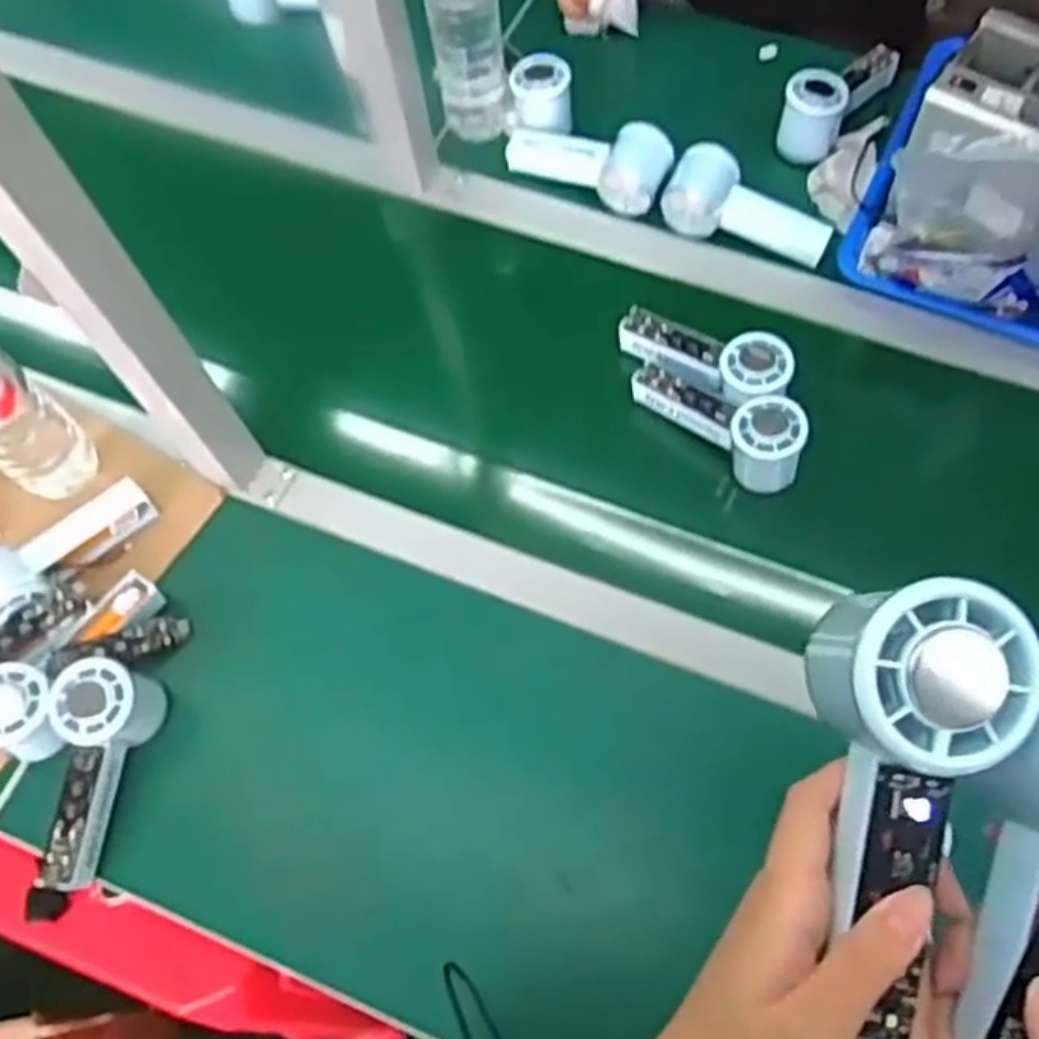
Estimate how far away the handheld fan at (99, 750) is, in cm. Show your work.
Edges: (136, 670), (26, 916)
Real size ≈ 18.6 cm
Apparent size = √((136 − 26)² + (916 − 670)²) = 269 px
Focal length ≈ 920 px
Depth = focal length × real size ÷ apparent size = 920 × 18.6 ÷ 269 = 63.6 cm
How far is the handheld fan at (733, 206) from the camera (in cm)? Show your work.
Edges: (670, 175), (824, 253)
Real size ≈ 15.2 cm
Apparent size = √((824 − 670)² + (253 − 175)²) = 173 px
Depth = focal length × real size ÷ apparent size = 920 × 15.2 ÷ 173 = 80.8 cm
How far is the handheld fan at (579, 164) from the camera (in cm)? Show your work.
Edges: (512, 131), (659, 191)
Real size ≈ 14.4 cm
Apparent size = √((659 − 512)² + (191 − 131)²) = 159 px
Depth = focal length × real size ÷ apparent size = 920 × 14.4 ÷ 159 = 83.3 cm
